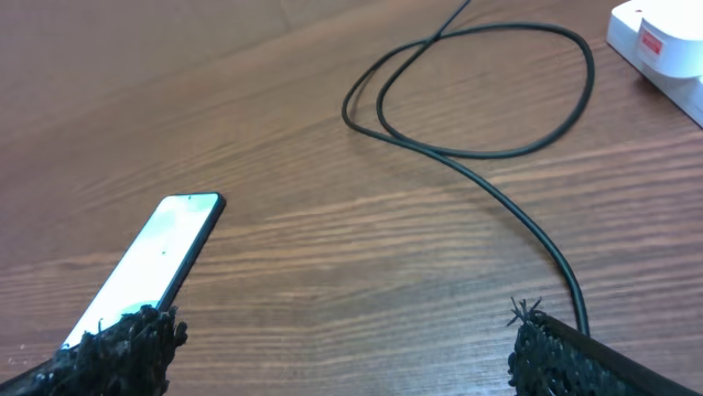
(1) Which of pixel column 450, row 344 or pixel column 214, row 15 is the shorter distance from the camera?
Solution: pixel column 450, row 344
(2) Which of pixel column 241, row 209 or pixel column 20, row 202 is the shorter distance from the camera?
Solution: pixel column 241, row 209
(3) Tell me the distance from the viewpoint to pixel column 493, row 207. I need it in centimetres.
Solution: 22.1
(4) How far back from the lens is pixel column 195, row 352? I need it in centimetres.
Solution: 22.5
